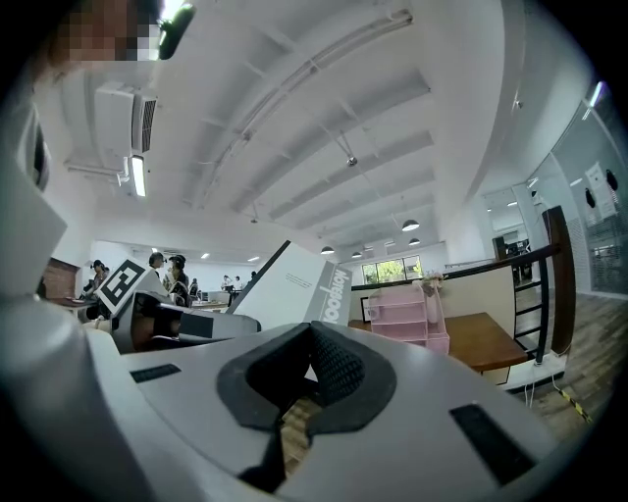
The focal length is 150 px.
The depth of the spot at (x=384, y=187) is 3.99 m.
Of the notebook @ (x=289, y=283) and the spot at (x=306, y=120), the lower depth value goes to the notebook @ (x=289, y=283).
Going straight from the notebook @ (x=289, y=283) to the spot at (x=283, y=302) covers 0.03 m.
From the lens, the spot at (x=283, y=302) is about 0.18 m away.
Straight-line distance, the spot at (x=306, y=120) to the spot at (x=402, y=191): 3.48 m.
The distance between the camera and the spot at (x=267, y=317) comes out to 0.16 m.
The depth at the spot at (x=230, y=246) is 4.59 m.
In this photo, of the spot at (x=218, y=125) and the spot at (x=402, y=191), the one closer to the camera is the spot at (x=218, y=125).
